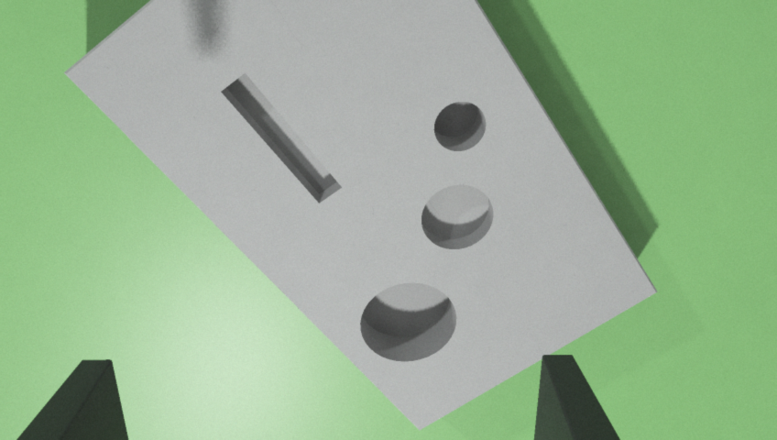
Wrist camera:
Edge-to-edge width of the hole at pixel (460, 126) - 1.3 centimetres
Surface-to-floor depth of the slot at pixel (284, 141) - 0.5 centimetres
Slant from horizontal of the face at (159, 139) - 0°
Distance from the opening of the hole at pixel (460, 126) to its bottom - 1.0 centimetres
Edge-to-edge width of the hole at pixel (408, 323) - 2.7 centimetres
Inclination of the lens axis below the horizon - 62°
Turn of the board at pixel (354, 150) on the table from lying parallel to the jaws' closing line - 55°
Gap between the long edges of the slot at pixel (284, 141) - 0.7 centimetres
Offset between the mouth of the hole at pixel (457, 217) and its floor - 0.5 centimetres
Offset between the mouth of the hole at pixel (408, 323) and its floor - 1.2 centimetres
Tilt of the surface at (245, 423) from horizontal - 0°
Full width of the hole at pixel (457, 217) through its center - 1.9 centimetres
